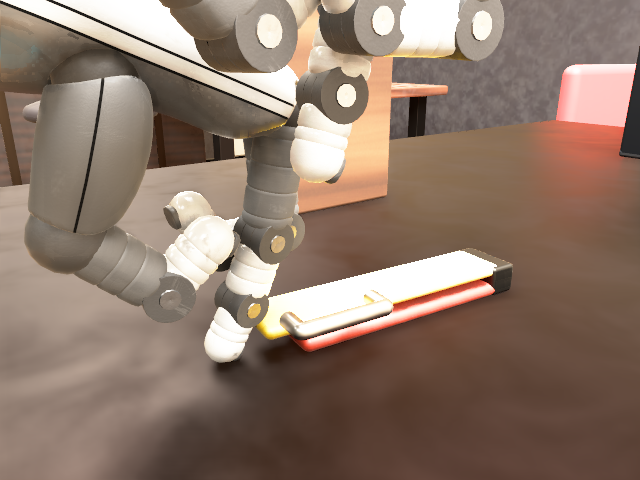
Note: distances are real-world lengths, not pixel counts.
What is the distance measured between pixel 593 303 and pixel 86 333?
0.22 metres

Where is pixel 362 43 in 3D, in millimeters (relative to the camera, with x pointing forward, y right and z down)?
(112, 9, -42)

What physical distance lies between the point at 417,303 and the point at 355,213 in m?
0.16

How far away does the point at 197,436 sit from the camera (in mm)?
155

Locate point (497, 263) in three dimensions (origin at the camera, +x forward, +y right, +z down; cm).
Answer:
(24.6, 8.3, 1.1)

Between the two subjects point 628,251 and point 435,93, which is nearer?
point 628,251

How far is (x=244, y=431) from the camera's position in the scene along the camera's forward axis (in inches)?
6.18

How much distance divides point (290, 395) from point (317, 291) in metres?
0.05

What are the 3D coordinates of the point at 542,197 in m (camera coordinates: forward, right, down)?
(0.416, 0.177, -0.034)

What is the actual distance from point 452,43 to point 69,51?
0.09 m

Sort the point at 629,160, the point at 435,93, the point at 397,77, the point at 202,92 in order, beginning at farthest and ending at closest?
the point at 397,77
the point at 435,93
the point at 629,160
the point at 202,92

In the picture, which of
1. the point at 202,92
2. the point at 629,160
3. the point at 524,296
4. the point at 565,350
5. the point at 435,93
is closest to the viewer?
the point at 202,92

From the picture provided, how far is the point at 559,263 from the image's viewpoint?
28.4cm

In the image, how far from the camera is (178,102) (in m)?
0.15

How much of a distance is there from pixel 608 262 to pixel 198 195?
0.741ft

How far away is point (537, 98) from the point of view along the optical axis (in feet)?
6.79

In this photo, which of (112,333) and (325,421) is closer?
(325,421)

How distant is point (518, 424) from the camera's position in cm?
16.0

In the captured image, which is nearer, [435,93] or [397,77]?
[435,93]

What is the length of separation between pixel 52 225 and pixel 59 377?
7.0 cm

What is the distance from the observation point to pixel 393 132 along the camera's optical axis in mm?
2754

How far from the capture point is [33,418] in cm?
16.3

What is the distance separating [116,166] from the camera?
0.447 ft
